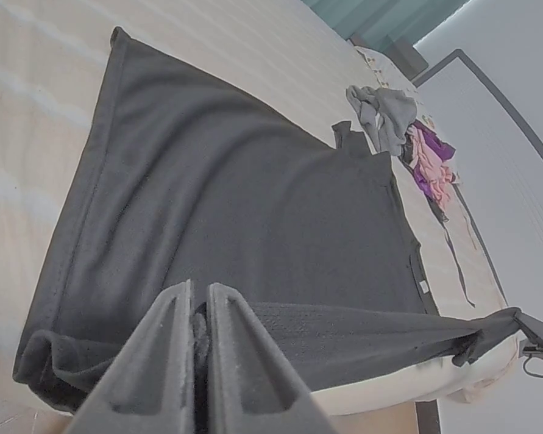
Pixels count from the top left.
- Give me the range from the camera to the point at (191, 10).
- 39.1 centimetres
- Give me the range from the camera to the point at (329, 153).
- 49.4 centimetres
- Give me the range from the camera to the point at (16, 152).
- 15.0 centimetres
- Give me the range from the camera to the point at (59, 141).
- 17.6 centimetres
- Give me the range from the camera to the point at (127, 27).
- 27.0 centimetres
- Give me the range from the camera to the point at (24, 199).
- 14.8 centimetres
